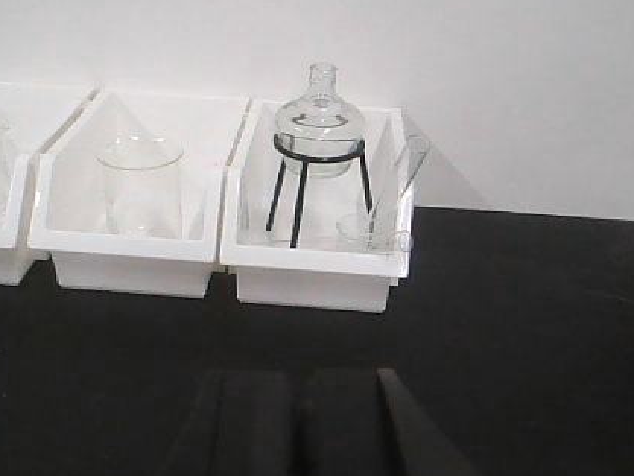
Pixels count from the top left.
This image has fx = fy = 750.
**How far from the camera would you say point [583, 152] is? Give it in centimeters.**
Approximately 80.5cm

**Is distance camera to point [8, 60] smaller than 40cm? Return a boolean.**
False

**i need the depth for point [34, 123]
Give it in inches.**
Approximately 30.8in

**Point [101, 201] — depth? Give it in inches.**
Approximately 26.7in

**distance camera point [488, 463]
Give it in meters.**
Approximately 0.514m

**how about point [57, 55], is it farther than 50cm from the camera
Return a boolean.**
True

